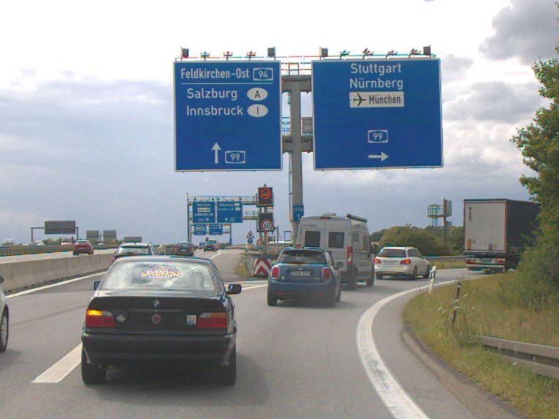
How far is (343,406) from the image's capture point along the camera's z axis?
9.32m

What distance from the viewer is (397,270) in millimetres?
44743

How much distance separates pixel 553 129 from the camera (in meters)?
25.4

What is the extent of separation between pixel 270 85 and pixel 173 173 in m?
6.90

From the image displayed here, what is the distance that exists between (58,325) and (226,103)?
35.4 meters

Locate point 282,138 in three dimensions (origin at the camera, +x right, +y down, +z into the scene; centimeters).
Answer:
(15, -359, 5188)

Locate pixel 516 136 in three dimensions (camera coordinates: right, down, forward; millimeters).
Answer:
(6114, -1785, 25459)

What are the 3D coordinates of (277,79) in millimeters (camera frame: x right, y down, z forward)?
(-119, -6665, 52333)

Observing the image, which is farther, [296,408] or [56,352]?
[56,352]

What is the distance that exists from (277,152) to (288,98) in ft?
12.3

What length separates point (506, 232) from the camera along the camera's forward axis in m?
54.3

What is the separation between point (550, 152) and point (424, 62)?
1189 inches

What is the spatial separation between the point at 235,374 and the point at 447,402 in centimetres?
219

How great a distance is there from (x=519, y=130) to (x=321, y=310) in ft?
23.2

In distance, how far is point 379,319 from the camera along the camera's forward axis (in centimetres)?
2003

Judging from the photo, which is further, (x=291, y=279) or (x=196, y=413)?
(x=291, y=279)

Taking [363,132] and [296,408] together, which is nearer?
[296,408]

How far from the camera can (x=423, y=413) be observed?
351 inches

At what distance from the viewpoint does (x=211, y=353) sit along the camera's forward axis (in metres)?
9.64

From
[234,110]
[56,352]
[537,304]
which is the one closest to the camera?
[56,352]

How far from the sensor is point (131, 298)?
948cm

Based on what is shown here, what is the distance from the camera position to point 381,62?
52.8m

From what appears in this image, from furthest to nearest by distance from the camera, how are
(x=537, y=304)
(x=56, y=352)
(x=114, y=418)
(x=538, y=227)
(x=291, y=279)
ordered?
(x=538, y=227)
(x=291, y=279)
(x=537, y=304)
(x=56, y=352)
(x=114, y=418)
